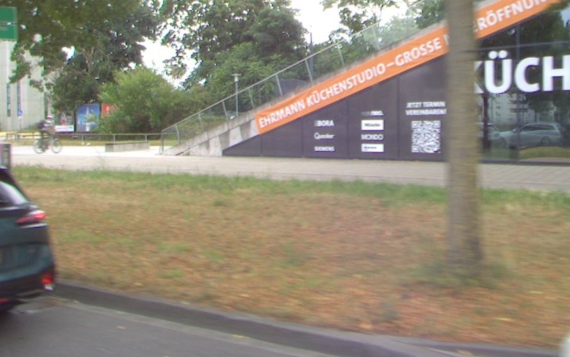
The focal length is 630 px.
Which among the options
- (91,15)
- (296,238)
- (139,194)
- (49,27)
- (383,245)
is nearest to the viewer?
(383,245)

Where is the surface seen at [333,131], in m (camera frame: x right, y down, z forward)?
(1.74, -1.61, 22.10)

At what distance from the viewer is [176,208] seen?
10.6 m

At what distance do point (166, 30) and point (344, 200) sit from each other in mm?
72562

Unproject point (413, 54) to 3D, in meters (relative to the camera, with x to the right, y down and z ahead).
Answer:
(4.17, -3.86, 19.84)

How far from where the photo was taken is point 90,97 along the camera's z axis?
6615cm

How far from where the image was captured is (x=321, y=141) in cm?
2240

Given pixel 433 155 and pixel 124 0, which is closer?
pixel 124 0

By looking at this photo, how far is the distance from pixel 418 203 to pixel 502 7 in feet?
31.7

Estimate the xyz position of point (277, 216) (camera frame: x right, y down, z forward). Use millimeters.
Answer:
(-106, 555, 9779)

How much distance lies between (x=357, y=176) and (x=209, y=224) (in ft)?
25.0

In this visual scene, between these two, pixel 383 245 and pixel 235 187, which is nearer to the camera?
pixel 383 245

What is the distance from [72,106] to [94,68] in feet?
14.0

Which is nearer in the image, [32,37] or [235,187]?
[32,37]

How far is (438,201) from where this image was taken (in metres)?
10.8

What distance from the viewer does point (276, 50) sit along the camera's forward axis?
5835 cm

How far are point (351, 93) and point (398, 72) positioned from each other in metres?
1.88

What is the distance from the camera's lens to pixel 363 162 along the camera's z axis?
20414 millimetres

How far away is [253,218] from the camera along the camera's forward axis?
9.62 metres

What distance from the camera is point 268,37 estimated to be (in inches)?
2235

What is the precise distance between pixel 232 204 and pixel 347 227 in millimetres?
3022

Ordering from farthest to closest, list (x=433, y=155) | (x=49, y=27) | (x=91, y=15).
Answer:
(x=433, y=155)
(x=91, y=15)
(x=49, y=27)

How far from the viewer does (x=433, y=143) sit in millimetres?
19666
